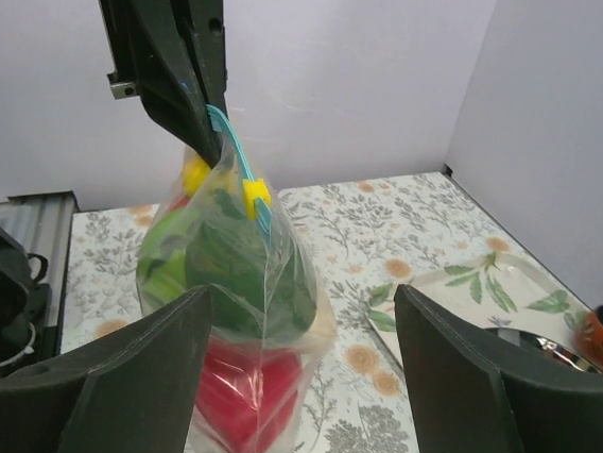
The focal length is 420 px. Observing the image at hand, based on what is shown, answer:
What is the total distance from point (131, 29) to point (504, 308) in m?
0.561

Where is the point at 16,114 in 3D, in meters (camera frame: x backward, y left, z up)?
(-0.605, 0.410, 0.161)

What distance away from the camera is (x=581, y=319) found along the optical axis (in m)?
0.574

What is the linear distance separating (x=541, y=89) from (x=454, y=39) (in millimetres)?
179

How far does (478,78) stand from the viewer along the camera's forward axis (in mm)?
797

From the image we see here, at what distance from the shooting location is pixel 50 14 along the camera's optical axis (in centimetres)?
54.4

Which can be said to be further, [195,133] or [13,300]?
[13,300]

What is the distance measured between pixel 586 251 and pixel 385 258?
30.4cm

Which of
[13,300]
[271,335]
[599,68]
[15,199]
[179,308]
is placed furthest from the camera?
[15,199]

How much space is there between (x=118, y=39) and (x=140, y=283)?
0.147 meters

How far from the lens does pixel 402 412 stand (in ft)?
1.472

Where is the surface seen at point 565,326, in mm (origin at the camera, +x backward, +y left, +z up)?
(-560, -363, -138)

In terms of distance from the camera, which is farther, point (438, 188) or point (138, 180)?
point (438, 188)

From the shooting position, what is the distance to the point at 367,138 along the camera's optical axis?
0.822 metres

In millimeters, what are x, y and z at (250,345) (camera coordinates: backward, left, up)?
(-207, 26, -59)

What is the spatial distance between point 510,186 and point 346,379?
493 mm

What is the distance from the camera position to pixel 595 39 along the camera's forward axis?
22.99 inches

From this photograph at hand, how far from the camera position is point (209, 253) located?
197mm

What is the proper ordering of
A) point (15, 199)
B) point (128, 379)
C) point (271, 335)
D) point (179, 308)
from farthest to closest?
point (15, 199) → point (271, 335) → point (179, 308) → point (128, 379)

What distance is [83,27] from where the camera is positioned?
0.565m

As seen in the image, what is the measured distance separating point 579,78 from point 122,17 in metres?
0.638

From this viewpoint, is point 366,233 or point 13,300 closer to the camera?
point 13,300

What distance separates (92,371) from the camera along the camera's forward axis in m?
0.072
